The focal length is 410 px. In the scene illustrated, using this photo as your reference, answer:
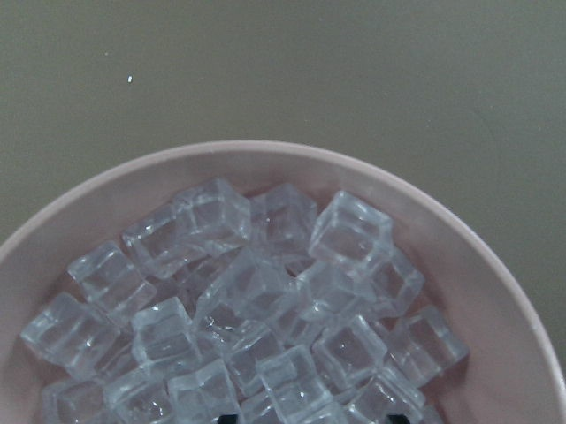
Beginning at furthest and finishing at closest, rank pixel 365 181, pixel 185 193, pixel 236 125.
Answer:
pixel 236 125, pixel 185 193, pixel 365 181

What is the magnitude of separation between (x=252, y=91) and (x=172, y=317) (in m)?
0.129

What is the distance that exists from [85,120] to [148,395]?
148mm

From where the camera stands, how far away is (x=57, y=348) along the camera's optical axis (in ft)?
0.495

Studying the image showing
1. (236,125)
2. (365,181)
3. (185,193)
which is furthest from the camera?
(236,125)

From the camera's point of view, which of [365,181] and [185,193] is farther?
[185,193]

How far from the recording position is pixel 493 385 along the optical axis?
154 mm

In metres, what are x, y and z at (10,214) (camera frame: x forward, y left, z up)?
(0.221, 0.147, 0.000)

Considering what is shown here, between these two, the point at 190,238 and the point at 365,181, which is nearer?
the point at 365,181

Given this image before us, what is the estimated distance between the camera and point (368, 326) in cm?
16.7

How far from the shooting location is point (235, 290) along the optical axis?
16.8 cm

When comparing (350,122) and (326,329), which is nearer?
(326,329)

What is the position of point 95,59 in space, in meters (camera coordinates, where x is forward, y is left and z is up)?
(0.227, 0.104, 0.086)

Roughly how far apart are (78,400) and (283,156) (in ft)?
0.410

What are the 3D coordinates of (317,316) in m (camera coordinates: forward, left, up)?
(0.162, -0.014, -0.040)

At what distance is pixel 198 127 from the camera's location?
22.6cm

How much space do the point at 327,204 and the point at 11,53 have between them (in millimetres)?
200

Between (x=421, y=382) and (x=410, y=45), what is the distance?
0.178m

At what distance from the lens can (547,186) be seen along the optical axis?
22.9cm

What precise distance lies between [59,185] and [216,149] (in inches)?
5.41

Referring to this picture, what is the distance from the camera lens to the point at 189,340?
16.8 centimetres

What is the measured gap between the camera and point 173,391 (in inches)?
6.47

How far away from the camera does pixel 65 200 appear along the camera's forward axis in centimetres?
12.3
